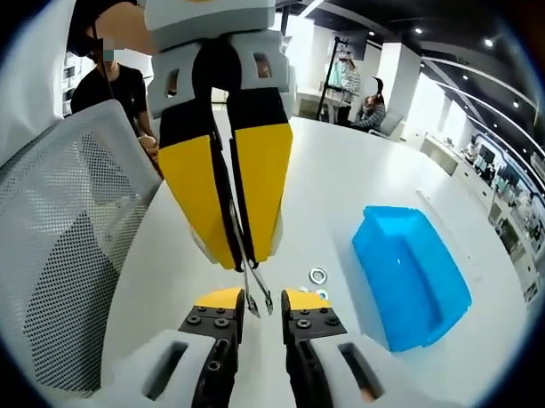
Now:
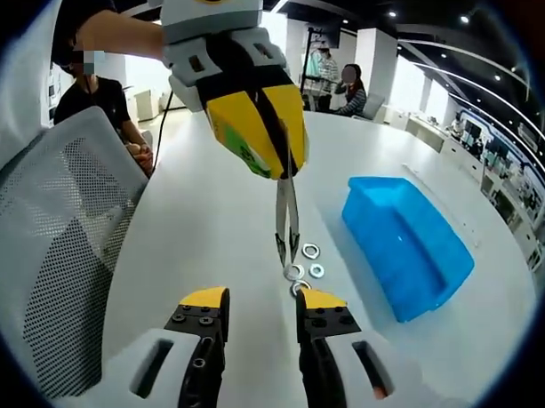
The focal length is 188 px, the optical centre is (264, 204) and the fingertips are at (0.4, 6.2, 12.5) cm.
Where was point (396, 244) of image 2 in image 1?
[400, 276]
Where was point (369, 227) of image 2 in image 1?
[377, 256]
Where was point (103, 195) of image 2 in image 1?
[112, 189]
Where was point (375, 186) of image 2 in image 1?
[389, 215]
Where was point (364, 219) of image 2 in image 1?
[373, 248]
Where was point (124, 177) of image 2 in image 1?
[135, 173]
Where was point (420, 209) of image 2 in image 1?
[427, 240]
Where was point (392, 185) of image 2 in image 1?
[405, 215]
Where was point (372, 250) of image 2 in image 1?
[378, 280]
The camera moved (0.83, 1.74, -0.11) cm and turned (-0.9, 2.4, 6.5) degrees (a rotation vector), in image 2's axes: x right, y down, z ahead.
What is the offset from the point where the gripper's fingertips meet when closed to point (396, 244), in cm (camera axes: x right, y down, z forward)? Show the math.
In image 1: (400, 276)
Lens distortion: too large to triangulate
Depth ≈ 13.5 cm
Right of the camera ≈ 11.7 cm
Down from the camera ≈ 3.6 cm
From the fingertips = (right, down, depth) - fingertips = (11.7, 3.6, 13.5) - (0.4, 6.2, 12.5) = (11.3, -2.6, 1.0) cm
Between the fingers? no
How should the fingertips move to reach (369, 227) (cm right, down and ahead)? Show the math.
In image 1: (377, 256)
Lens distortion: too large to triangulate
Depth ≈ 17.1 cm
Right of the camera ≈ 10.8 cm
Down from the camera ≈ 2.3 cm
From the fingertips = (right, down, depth) - fingertips = (10.8, 2.3, 17.1) - (0.4, 6.2, 12.5) = (10.4, -3.9, 4.6) cm
Between the fingers? no
